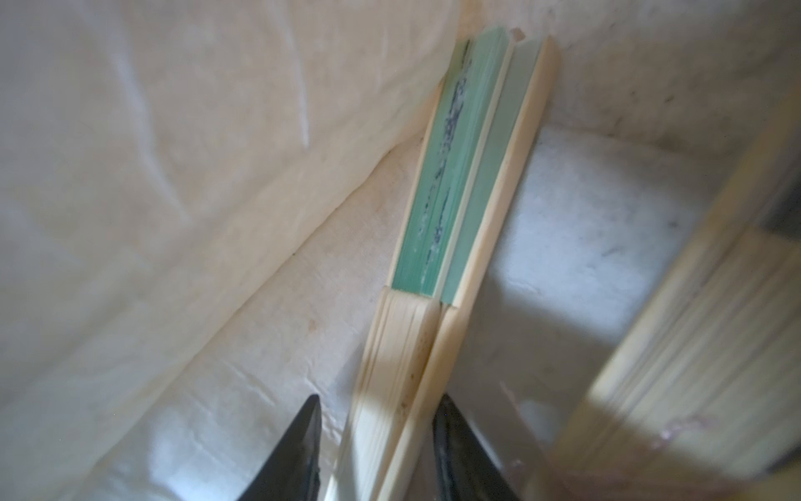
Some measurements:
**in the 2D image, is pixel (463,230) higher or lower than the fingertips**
Pixel (463,230) is higher in the 2D image.

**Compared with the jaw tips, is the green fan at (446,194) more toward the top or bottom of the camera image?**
The green fan at (446,194) is closer to the top edge than the jaw tips.

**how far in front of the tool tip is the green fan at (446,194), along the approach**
In the gripper's forward direction, the gap from the tips to the green fan at (446,194) measures 2.7 centimetres.

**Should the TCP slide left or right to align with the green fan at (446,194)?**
From the hand's current position, the green fan at (446,194) is to the right.

